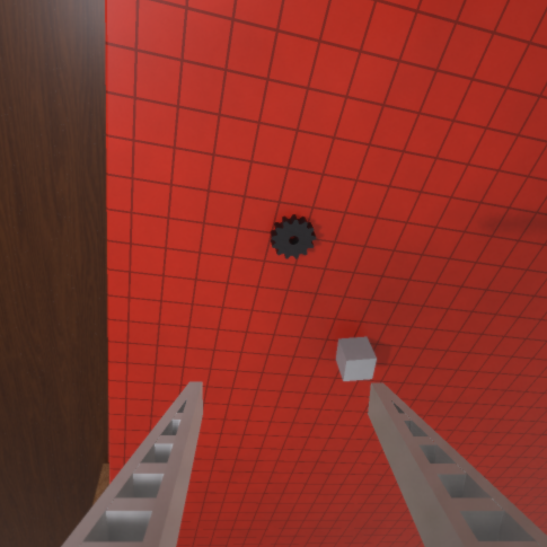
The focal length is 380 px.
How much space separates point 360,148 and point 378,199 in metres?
0.056

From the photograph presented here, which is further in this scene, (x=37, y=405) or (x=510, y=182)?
(x=37, y=405)

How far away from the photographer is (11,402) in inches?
68.41

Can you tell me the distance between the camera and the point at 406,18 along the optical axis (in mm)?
289

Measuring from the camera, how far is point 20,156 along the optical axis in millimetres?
1139

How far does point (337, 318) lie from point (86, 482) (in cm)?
236.8

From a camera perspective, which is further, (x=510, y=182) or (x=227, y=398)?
(x=227, y=398)

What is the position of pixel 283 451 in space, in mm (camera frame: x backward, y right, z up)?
(-606, 16, -282)

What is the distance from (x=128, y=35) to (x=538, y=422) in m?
0.776

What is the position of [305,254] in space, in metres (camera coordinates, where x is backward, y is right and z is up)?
(-0.385, 0.032, 0.020)

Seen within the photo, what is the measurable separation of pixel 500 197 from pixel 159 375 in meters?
0.434

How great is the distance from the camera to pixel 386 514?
0.774 meters

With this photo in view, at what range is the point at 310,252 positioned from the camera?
399 mm

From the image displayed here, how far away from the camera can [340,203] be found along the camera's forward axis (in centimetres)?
37.1

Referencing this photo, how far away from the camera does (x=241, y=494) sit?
0.667 meters

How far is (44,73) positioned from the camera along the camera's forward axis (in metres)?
1.025

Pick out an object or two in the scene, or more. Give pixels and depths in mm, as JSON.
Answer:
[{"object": "cube", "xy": [355, 359], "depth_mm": 449}, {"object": "gear", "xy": [290, 230], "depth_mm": 367}]
